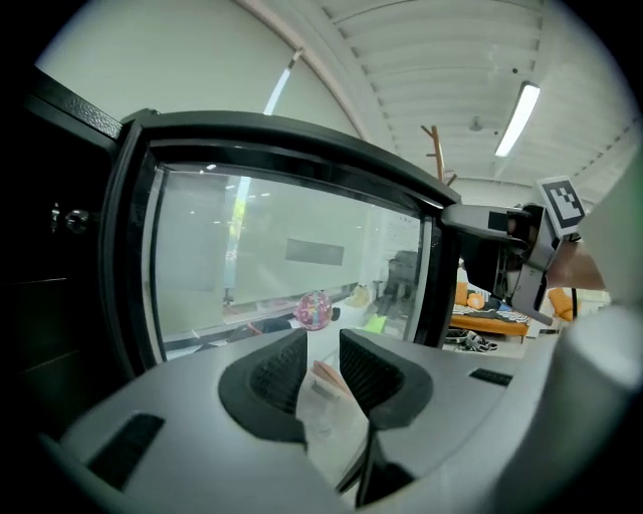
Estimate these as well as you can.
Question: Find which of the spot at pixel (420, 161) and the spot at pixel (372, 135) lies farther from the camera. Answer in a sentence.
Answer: For the spot at pixel (420, 161) versus the spot at pixel (372, 135), the deeper object is the spot at pixel (420, 161).

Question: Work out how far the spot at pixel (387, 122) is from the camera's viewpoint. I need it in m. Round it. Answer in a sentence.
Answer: The photo places the spot at pixel (387, 122) at a depth of 1.7 meters.

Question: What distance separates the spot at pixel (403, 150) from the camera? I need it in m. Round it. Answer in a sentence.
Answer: The range from the camera to the spot at pixel (403, 150) is 2.2 meters.

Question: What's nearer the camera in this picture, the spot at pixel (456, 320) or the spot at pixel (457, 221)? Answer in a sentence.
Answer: Out of the spot at pixel (456, 320) and the spot at pixel (457, 221), closest to the camera is the spot at pixel (457, 221).

